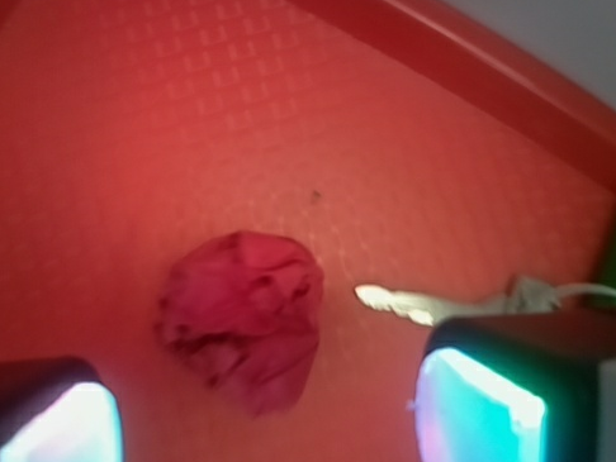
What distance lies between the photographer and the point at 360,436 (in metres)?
0.14

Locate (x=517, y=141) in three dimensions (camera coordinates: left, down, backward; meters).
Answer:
(-0.075, -0.032, -0.152)

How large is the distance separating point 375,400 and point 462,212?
70 millimetres

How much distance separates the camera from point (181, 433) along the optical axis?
0.424 feet

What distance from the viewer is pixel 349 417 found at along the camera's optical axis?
0.450 ft

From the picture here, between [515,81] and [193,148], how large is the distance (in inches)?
4.35

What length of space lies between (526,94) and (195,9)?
0.383 feet

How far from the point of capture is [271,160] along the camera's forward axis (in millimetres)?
139

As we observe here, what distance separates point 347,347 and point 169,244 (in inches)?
2.66

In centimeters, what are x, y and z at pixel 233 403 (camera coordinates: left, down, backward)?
(2.4, 5.6, -13.2)

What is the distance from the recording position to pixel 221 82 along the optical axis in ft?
0.46

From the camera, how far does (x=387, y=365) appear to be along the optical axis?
140 millimetres

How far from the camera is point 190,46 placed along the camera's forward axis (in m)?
0.14

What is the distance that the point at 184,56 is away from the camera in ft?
0.45

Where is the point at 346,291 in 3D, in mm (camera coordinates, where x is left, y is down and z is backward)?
(-13, 20, -140)

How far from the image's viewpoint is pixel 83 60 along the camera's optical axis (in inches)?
5.21

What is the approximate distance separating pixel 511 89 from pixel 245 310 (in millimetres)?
117
